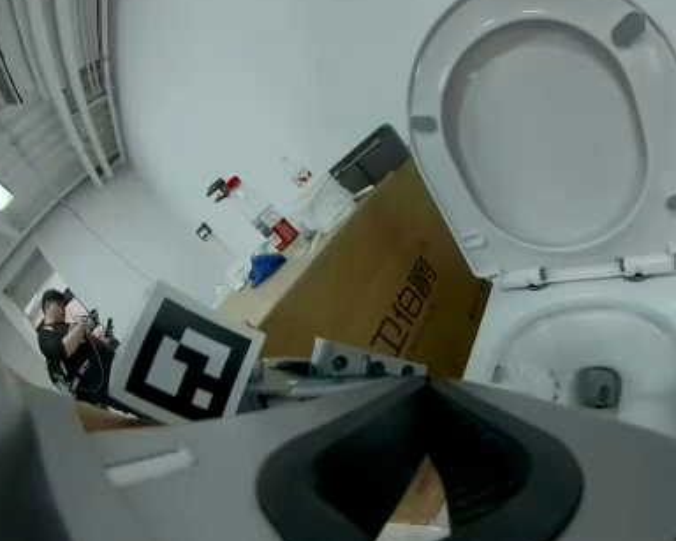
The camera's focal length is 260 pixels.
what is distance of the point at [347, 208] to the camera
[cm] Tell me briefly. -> Measured from the camera, the point at [347, 208] is 56.4 cm away.
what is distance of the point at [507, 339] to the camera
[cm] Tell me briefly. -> Measured from the camera, the point at [507, 339] is 36.6 cm away.
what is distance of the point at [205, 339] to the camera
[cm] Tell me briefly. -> Measured from the camera, the point at [205, 339] is 13.9 cm away.
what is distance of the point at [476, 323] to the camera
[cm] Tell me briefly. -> Measured from the camera, the point at [476, 323] is 69.2 cm away.
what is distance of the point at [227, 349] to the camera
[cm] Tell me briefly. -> Measured from the camera, the point at [227, 349] is 14.1 cm away.
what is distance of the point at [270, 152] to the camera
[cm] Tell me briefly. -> Measured from the camera, the point at [270, 152] is 110.0 cm away.
